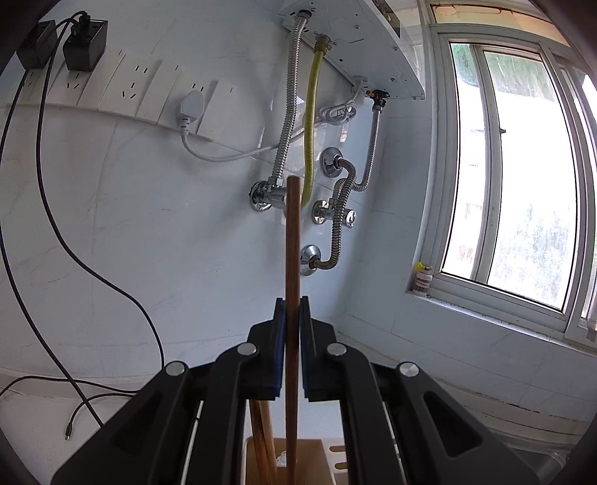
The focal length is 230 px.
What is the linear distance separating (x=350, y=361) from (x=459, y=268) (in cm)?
62.5

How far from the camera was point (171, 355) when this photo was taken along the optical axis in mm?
300

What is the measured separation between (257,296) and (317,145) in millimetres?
301

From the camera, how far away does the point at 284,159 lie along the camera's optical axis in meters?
0.327

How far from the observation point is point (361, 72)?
14.21 inches

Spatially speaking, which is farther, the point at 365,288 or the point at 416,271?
the point at 365,288

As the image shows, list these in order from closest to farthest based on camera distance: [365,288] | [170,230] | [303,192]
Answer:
1. [170,230]
2. [303,192]
3. [365,288]

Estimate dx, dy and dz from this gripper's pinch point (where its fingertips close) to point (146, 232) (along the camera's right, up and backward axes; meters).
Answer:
(-0.186, 0.057, -0.113)

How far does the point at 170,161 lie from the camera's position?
9.48 inches

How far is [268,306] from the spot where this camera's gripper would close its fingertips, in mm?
303

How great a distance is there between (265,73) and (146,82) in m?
0.190

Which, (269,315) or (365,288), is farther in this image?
(365,288)

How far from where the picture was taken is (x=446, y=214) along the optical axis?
1.714 feet

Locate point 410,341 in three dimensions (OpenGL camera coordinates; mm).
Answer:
(291, -231, -497)

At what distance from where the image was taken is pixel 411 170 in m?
0.528

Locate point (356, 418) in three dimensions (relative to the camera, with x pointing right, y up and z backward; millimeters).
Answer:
(15, -41, -44)

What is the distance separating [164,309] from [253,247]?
0.172 meters

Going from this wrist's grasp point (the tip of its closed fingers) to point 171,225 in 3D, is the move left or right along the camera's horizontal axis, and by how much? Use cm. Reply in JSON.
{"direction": "left", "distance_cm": 16.0}

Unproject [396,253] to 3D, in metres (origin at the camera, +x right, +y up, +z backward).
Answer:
(0.260, -0.006, -0.549)

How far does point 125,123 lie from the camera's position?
0.184 m

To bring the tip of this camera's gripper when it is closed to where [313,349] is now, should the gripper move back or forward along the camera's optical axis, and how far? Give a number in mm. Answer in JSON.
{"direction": "back", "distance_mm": 56}

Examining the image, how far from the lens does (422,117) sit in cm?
49.7

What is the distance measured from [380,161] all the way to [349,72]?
0.276m

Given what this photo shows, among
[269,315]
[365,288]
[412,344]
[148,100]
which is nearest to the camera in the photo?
[148,100]

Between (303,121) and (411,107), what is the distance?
42.6cm

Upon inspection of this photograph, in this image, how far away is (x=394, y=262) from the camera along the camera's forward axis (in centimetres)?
55.2

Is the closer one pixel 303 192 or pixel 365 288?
pixel 303 192
